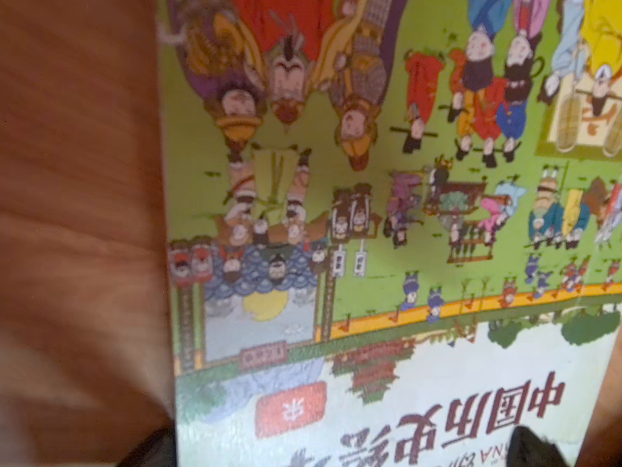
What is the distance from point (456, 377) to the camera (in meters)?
0.129

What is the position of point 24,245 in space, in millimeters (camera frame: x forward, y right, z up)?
(77, -58, -2)

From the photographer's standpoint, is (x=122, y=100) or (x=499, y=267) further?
(x=499, y=267)

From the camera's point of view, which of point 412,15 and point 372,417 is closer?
point 412,15

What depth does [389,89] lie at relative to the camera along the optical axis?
8.9 cm

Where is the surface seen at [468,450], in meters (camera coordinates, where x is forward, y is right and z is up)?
(0.146, 0.068, -0.087)

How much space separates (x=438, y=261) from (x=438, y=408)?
59mm

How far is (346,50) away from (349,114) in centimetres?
1.3

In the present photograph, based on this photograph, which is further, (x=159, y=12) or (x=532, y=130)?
(x=532, y=130)

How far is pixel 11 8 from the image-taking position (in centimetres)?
6.8

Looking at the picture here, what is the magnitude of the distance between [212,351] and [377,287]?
4.8cm

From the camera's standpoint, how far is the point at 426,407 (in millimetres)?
127

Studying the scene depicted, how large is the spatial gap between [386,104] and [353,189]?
22 millimetres

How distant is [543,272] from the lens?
132 mm

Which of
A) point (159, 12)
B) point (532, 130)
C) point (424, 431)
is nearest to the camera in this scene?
point (159, 12)

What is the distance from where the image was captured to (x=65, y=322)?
8.3cm

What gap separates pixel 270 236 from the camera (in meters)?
0.089

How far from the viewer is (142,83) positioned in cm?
7.7

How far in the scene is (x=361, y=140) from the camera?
9.0 centimetres

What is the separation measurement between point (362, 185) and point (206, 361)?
5.8 centimetres

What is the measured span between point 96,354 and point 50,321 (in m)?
0.012

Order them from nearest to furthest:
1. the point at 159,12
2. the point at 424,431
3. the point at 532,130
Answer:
the point at 159,12
the point at 532,130
the point at 424,431

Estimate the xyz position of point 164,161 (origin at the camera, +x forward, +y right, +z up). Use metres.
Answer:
(0.078, -0.030, 0.014)
